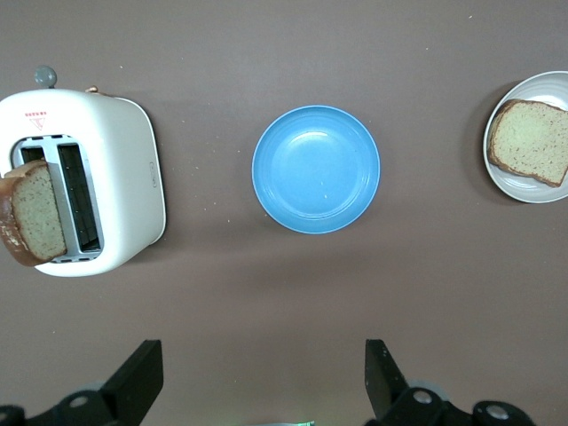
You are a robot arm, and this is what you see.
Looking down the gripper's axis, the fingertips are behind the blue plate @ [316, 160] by 39.1 centimetres.
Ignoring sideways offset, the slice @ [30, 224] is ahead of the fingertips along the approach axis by 19.5 centimetres.
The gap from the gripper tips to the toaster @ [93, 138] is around 33.9 centimetres.
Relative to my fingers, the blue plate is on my right.
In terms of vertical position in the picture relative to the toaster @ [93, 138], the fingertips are further down.
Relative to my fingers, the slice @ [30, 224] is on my left.
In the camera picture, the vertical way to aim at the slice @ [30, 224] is up.
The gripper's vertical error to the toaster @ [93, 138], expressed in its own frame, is 13.1 centimetres up.
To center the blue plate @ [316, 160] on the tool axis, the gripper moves 5.6 centimetres to the right and 11.8 centimetres up.
